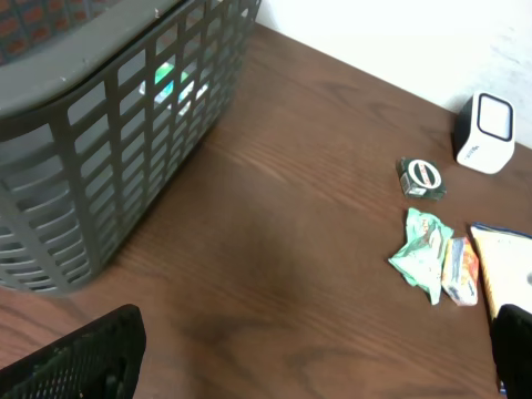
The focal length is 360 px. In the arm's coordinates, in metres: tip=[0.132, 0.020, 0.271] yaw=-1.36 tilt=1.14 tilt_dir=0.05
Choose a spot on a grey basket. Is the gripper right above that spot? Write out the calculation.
Grey basket: at (80, 134)
Going straight down, the gripper lands: below the image
Error right in the image ~ -0.104 m
Error up in the image ~ 0.104 m
Image right, in the arm's axes = (cos(yaw), sin(yaw)) = (cos(-1.36), sin(-1.36)) = (0.209, -0.978)
Image up, in the arm's axes = (-sin(yaw), cos(yaw)) = (0.978, 0.209)
Move = error right * image right + error up * image up = -0.104 * (0.209, -0.978) + 0.104 * (0.978, 0.209) = (0.080, 0.123) m
Target = tip + move = (0.132, 0.020) + (0.080, 0.123) = (0.212, 0.143) m
Length of the move = sqrt(0.080**2 + 0.123**2) = 0.147 m
Lined up (within 0.02 m)? 0.147 >= 0.02, so no
